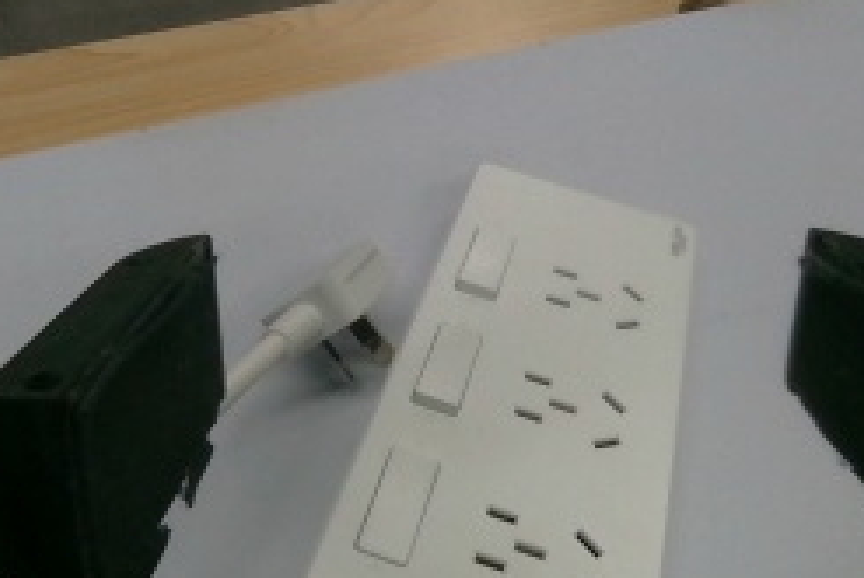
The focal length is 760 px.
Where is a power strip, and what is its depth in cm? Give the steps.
Location: (519, 443)
Edge pixels: (378, 407), (674, 440)
Apparent size = √((674 − 378)² + (440 − 407)²) = 298 px
Real size ≈ 8.6 cm
Distance from the camera = focal length × real size / apparent size = 760 × 8.6 / 298 = 21.9 cm
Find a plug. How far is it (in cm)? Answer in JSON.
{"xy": [348, 320], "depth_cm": 22.5}
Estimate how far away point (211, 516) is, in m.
0.215
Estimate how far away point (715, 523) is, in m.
0.230
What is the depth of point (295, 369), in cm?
25.0
